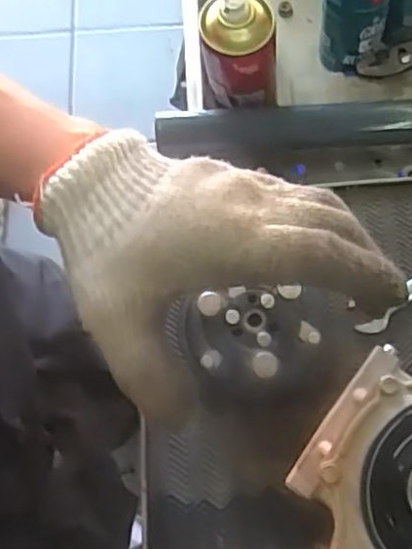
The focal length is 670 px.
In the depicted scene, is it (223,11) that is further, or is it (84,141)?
(223,11)

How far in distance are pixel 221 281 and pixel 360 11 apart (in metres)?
0.387

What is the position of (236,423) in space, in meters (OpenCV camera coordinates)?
(0.025, 0.115, 0.528)

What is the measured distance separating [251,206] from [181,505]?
29.1 centimetres

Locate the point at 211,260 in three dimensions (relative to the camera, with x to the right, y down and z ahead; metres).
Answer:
(0.003, -0.006, 0.302)

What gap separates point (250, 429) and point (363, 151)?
0.318 metres

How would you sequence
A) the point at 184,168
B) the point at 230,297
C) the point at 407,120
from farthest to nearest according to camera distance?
the point at 407,120 > the point at 230,297 > the point at 184,168

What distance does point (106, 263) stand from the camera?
1.028 feet

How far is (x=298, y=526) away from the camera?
1.644ft

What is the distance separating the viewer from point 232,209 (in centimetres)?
31.2

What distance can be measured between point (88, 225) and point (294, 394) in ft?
0.878

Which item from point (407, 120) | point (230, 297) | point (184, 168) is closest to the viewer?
point (184, 168)

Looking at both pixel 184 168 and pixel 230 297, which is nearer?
pixel 184 168

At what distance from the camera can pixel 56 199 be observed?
32.2 cm

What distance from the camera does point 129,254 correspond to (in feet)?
1.012

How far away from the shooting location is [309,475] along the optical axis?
1.344 ft

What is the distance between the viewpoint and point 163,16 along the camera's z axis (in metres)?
1.586

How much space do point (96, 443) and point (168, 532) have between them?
0.109 meters

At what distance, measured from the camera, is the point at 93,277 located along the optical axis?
12.40 inches

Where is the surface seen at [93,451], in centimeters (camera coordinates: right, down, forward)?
(-7.0, 11.3, 45.2)

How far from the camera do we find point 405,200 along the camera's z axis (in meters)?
0.560

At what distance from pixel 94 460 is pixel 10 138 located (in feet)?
0.720

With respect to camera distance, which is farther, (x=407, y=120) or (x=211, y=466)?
(x=407, y=120)
